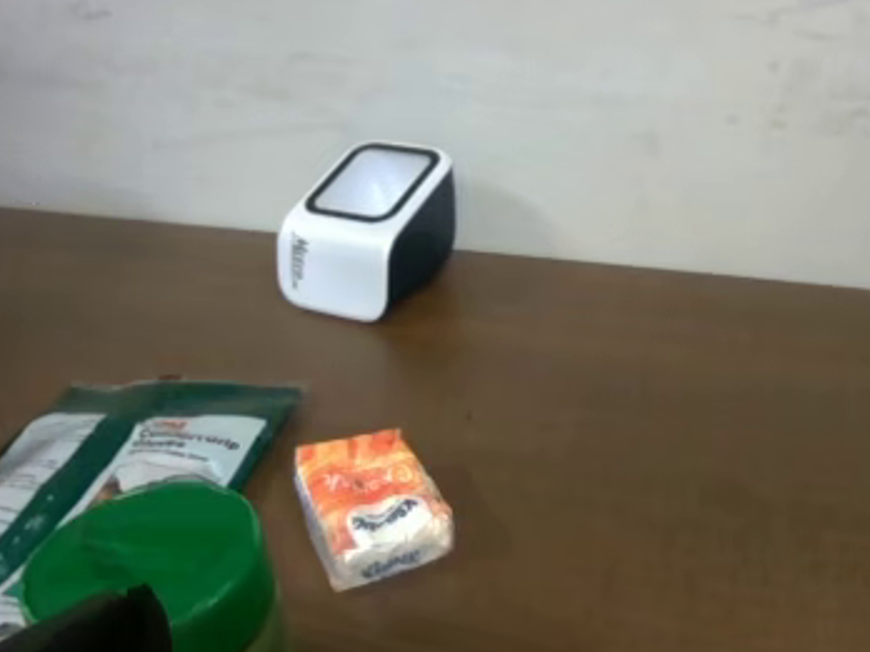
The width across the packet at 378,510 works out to 5.3cm.
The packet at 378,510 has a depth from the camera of 33.7cm.
